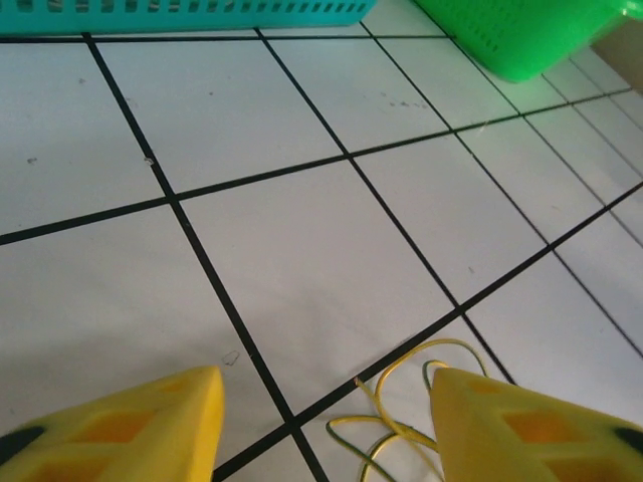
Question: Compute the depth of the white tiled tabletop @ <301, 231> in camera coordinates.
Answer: 18.0 cm

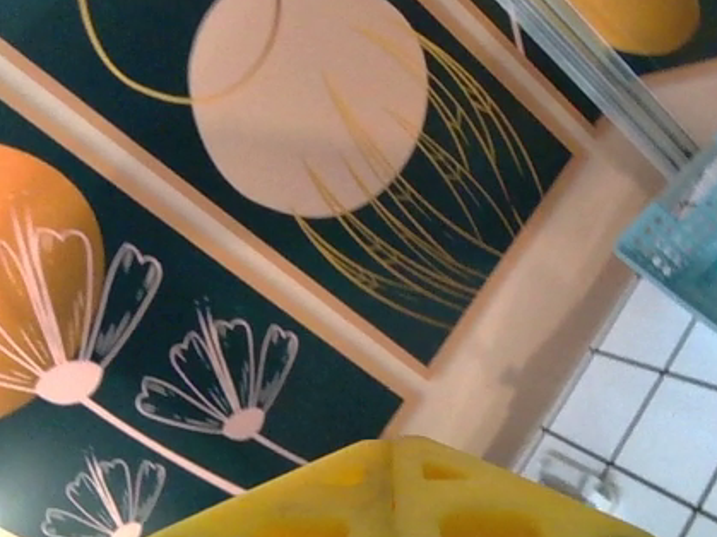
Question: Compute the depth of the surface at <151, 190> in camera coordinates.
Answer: 64.3 cm

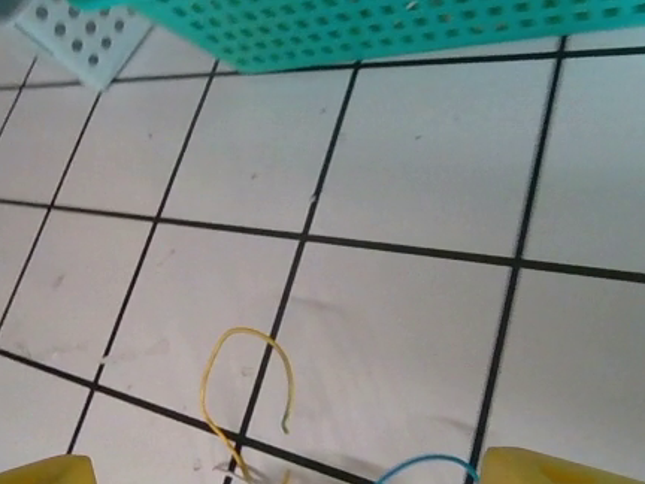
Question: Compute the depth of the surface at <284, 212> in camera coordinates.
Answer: 30.2 cm

